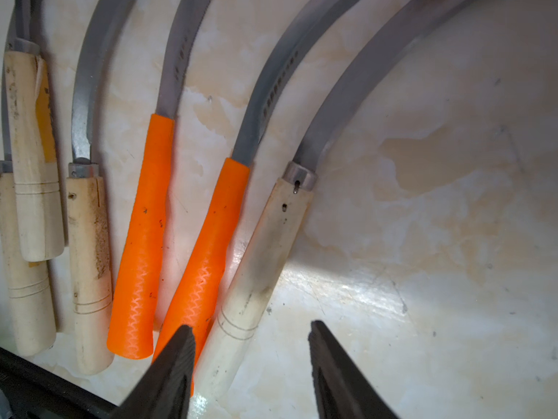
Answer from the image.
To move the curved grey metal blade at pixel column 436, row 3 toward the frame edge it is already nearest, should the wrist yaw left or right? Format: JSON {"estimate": "left"}
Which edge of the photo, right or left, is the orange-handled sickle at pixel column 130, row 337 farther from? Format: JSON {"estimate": "right"}
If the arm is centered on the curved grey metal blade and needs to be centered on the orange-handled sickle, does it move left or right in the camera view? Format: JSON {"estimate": "left"}
